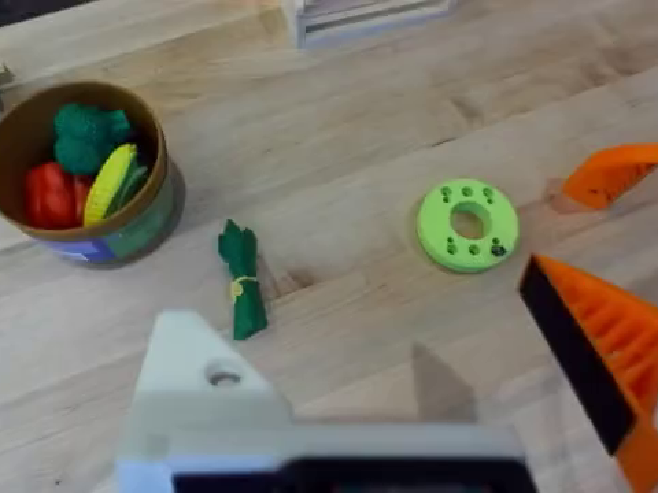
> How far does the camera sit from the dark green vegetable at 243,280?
Approximately 0.417m.
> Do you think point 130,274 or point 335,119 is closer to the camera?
Point 130,274 is the nearer one.
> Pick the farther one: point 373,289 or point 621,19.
The more distant is point 621,19.
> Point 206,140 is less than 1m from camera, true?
yes
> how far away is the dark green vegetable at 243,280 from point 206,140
Just about 0.164m.
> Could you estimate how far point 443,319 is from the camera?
That's 0.441m.
